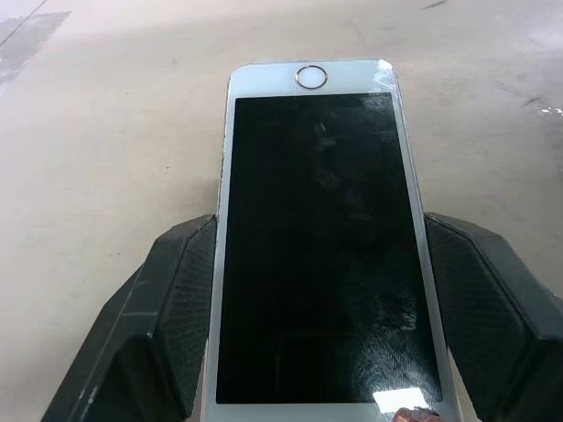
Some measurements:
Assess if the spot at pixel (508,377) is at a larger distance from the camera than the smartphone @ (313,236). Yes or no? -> no
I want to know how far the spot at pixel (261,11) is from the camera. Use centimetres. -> 21.1 centimetres
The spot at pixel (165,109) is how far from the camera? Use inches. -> 6.4 inches
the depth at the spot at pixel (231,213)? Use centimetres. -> 10.0 centimetres
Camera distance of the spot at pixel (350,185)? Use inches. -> 4.0 inches
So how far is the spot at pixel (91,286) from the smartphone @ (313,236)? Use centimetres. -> 7.2 centimetres
